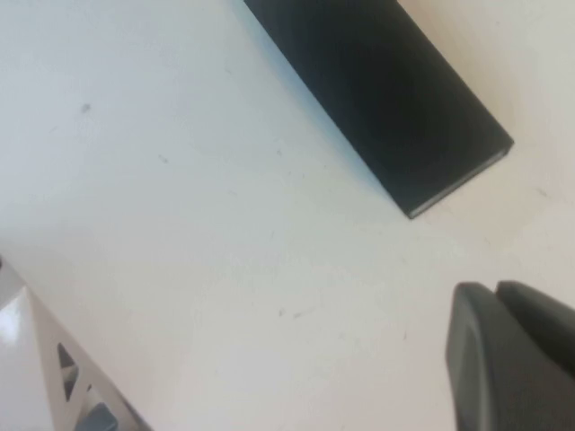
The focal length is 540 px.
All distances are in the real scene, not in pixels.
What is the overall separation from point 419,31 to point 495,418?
28.3 cm

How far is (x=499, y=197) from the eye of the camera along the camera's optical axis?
320 mm

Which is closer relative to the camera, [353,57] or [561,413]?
[561,413]

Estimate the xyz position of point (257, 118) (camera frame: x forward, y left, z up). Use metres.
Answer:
(0.367, 0.019, 0.074)

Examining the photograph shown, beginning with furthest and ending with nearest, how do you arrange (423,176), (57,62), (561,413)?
(57,62) → (423,176) → (561,413)

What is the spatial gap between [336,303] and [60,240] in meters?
0.22

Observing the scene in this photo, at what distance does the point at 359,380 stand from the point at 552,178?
164 mm

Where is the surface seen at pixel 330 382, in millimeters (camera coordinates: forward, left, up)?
(344, -28, -98)

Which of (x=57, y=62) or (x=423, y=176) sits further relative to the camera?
(x=57, y=62)

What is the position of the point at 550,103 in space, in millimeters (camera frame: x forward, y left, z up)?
(315, -151, 71)

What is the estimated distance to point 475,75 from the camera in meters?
0.33

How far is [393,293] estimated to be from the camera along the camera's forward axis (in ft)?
1.10

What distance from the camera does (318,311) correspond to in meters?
0.35

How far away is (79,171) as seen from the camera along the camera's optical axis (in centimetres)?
41.1

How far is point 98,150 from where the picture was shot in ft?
1.34

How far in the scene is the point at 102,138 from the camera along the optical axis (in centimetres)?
40.6

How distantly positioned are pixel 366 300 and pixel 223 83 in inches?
6.95

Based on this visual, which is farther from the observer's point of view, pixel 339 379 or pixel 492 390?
pixel 339 379

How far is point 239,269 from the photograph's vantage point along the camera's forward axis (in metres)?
0.37

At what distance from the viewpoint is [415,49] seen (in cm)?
30.5

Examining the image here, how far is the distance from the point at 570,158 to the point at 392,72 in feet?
0.37

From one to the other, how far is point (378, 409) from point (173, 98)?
251mm

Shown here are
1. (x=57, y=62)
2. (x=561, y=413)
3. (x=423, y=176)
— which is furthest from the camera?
(x=57, y=62)
